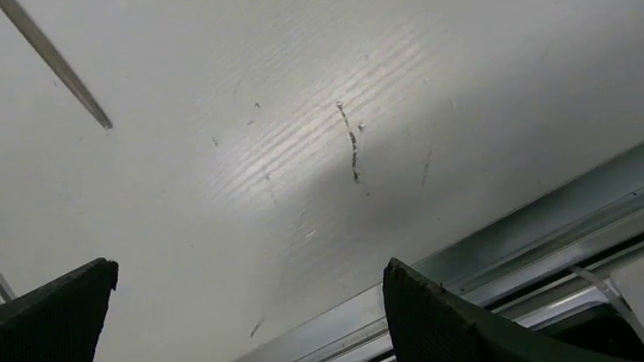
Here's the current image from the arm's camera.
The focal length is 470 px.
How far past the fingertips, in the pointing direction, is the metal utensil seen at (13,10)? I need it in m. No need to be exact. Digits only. 0.19
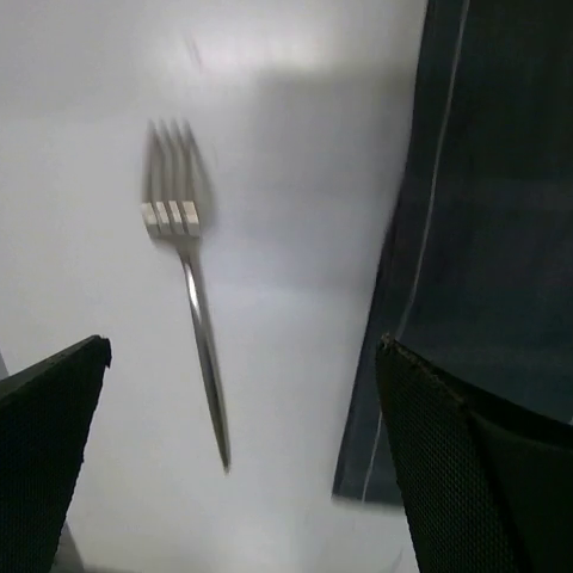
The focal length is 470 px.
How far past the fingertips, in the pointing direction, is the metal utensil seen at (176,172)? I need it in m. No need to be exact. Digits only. 0.10
